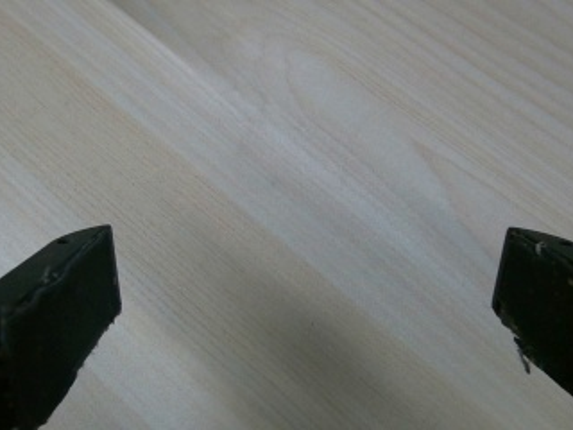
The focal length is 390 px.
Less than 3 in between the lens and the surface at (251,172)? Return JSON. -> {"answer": false}
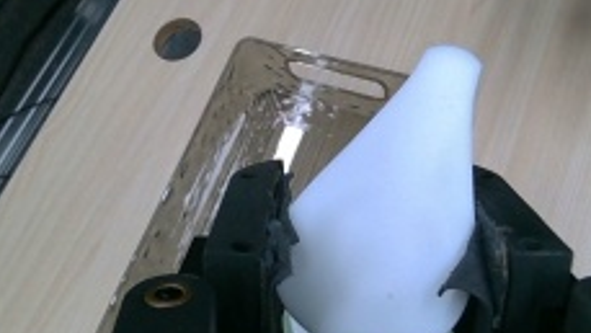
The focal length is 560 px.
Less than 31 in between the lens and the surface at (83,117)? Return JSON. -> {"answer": true}
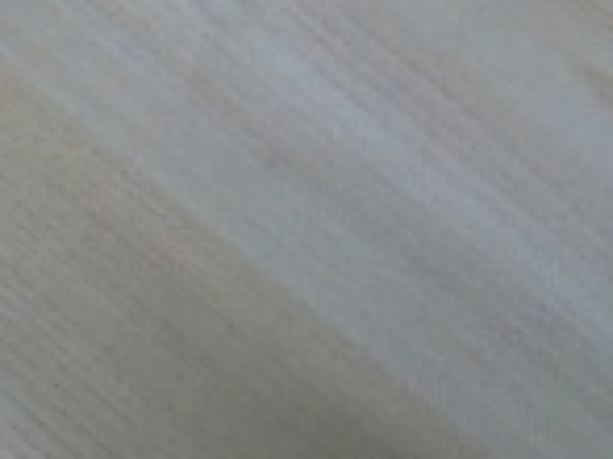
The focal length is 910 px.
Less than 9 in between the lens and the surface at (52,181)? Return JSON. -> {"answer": true}
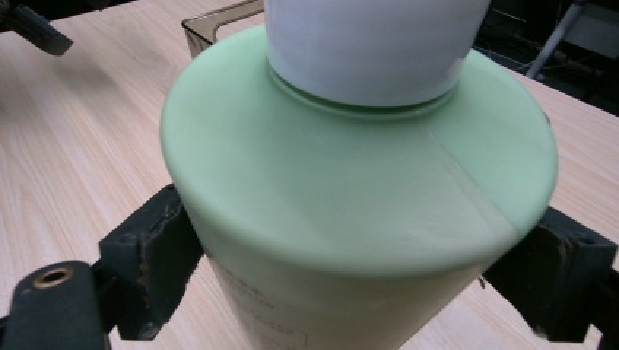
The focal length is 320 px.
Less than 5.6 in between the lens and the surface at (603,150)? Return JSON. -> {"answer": false}
